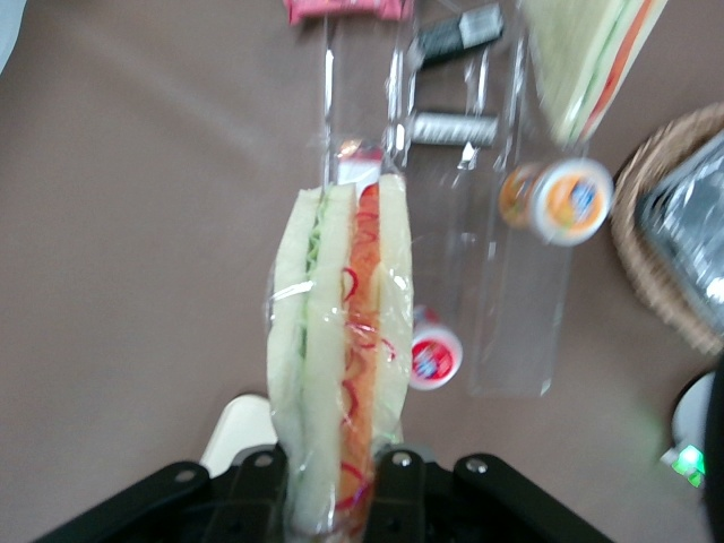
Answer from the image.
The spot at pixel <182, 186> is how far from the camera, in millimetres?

519 mm

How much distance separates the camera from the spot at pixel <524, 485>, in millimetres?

97 mm

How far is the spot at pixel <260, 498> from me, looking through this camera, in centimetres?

9.1 cm

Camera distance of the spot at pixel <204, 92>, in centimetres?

49.7 cm

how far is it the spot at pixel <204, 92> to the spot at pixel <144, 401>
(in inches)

15.9 in

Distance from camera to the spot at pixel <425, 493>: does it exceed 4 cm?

yes

